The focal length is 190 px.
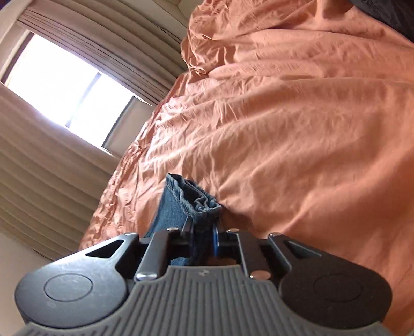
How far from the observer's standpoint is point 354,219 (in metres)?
0.089

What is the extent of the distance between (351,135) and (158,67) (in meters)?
1.713

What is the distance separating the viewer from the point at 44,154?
1.275 metres

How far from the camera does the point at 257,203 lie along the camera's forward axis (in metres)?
0.170

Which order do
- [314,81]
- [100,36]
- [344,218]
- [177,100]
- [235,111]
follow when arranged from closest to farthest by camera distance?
[344,218] → [314,81] → [235,111] → [177,100] → [100,36]

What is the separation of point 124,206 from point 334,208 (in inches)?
19.81

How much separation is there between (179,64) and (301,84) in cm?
171.5

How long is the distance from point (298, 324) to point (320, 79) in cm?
19.9

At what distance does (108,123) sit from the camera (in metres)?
1.675

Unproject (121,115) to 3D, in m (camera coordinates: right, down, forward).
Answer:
(-0.780, -0.545, 1.634)

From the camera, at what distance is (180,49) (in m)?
1.530

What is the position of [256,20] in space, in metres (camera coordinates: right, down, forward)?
(0.110, -0.336, 0.311)

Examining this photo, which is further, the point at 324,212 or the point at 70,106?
the point at 70,106

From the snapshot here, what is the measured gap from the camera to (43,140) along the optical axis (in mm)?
1240

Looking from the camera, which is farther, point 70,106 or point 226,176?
point 70,106

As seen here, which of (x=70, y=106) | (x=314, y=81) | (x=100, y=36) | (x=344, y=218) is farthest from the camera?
(x=70, y=106)

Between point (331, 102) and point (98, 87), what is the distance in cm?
197.0

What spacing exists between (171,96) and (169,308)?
2.746ft

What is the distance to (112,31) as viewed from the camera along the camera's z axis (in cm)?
120.8

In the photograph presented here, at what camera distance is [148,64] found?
1433 millimetres

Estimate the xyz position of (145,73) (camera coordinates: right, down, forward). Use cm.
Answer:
(-51.9, -86.4, 144.4)

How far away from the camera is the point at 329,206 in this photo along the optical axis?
0.106 meters

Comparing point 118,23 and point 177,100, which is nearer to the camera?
point 177,100
